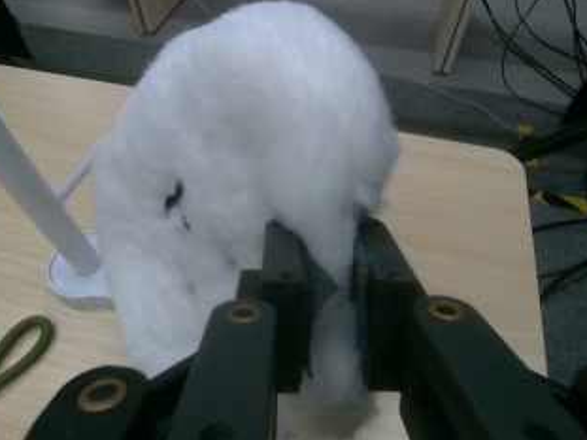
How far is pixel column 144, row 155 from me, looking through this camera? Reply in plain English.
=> The camera sees pixel column 144, row 155 at a depth of 0.136 m.
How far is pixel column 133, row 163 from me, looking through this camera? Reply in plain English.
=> The camera sees pixel column 133, row 163 at a depth of 0.143 m.
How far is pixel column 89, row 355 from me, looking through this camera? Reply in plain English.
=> The camera sees pixel column 89, row 355 at a depth of 0.272 m.
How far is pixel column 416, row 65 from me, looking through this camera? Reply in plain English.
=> The camera sees pixel column 416, row 65 at a depth of 1.520 m.
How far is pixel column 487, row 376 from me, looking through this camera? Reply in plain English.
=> The camera sees pixel column 487, row 376 at a depth of 0.057 m.
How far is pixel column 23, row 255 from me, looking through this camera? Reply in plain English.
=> The camera sees pixel column 23, row 255 at a depth of 0.318 m.
